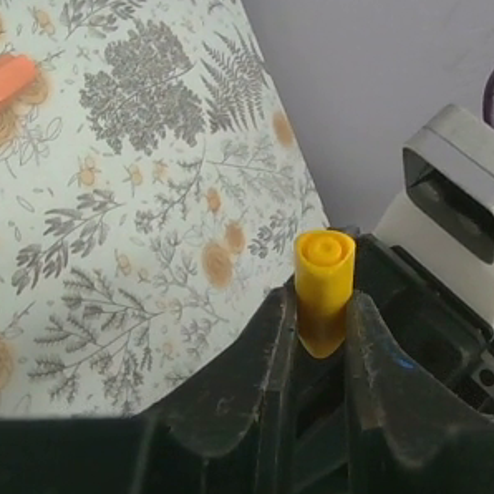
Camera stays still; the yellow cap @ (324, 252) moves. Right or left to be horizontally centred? left
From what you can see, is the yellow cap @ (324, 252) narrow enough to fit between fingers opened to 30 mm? yep
